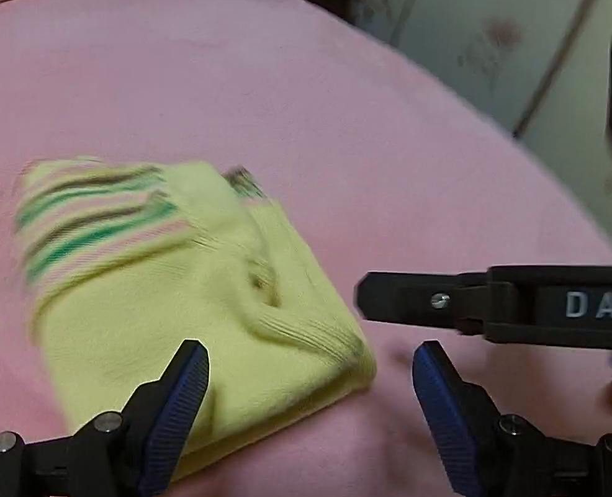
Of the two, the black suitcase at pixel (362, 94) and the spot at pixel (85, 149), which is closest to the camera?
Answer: I don't see a black suitcase.
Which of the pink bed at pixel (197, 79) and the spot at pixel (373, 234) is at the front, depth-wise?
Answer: the spot at pixel (373, 234)
